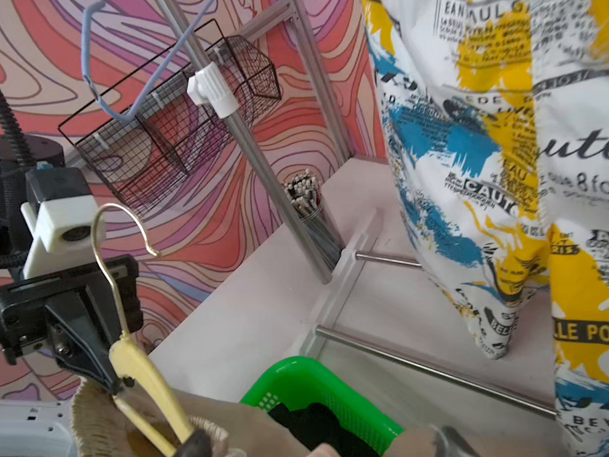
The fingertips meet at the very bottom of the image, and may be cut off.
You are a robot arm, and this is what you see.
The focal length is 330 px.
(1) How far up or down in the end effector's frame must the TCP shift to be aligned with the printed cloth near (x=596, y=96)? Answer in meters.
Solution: up 0.080
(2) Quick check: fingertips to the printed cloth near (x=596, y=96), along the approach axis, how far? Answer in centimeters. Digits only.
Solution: 15.1
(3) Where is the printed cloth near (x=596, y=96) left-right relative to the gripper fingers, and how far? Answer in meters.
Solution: right 0.158
